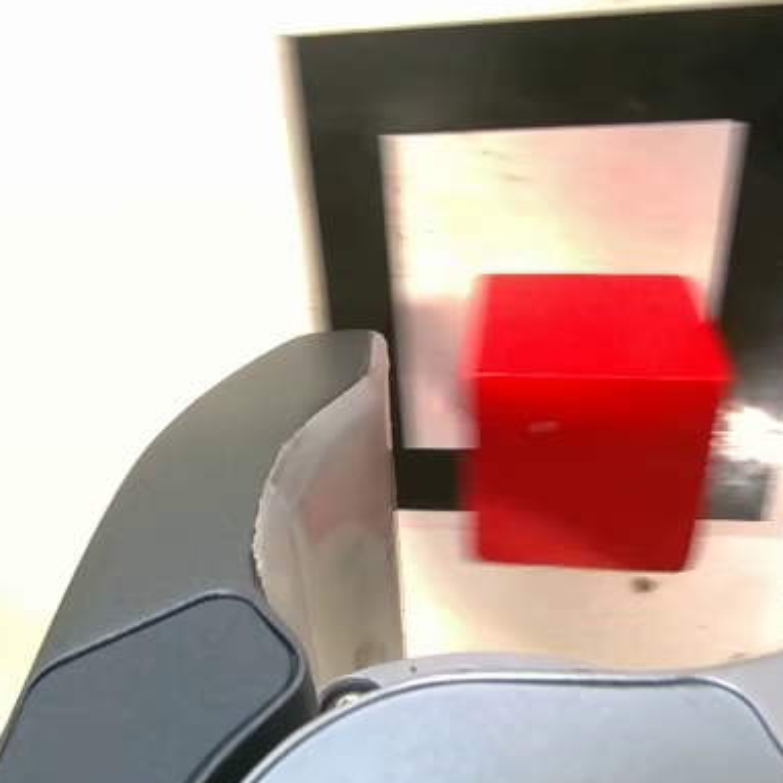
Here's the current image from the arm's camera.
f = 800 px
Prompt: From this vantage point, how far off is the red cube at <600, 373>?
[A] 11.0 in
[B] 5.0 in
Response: B

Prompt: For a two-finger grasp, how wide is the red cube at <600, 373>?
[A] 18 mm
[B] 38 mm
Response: B

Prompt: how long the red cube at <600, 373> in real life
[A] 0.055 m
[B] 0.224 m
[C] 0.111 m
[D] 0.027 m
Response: A

